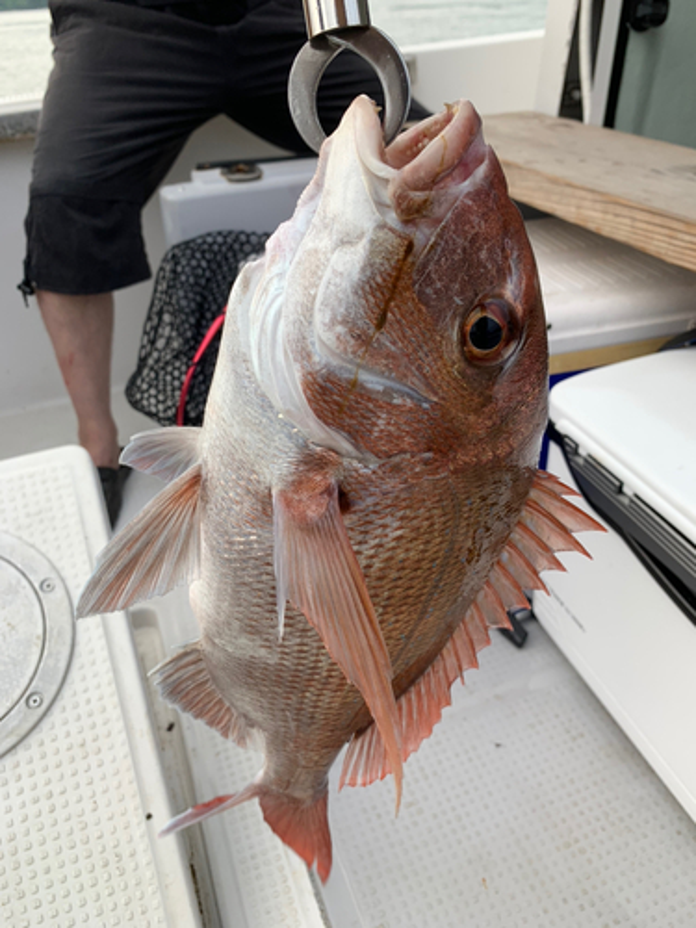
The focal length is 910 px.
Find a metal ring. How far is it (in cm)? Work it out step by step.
Position in the image: (320, 64)
Edges: (288, 93), (405, 65)
Size in the image = sqrt((405 - 288)^2 + (93 - 65)^2) = 120 px
Physical size: about 5.0 cm
Depth = focal length * physical size / size in the image = 910 * 5.0 / 120 = 37.9 cm
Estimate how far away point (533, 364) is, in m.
0.430
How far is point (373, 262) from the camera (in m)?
0.395
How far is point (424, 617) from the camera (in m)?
0.488
